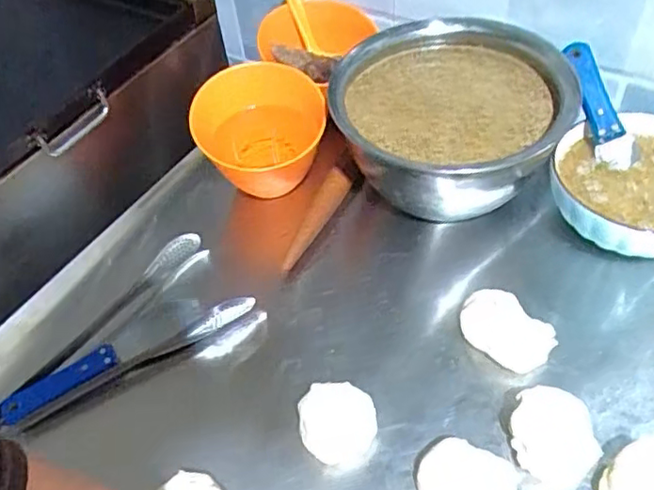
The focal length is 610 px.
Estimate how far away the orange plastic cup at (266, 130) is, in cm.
74.3
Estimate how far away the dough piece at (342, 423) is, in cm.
55.5
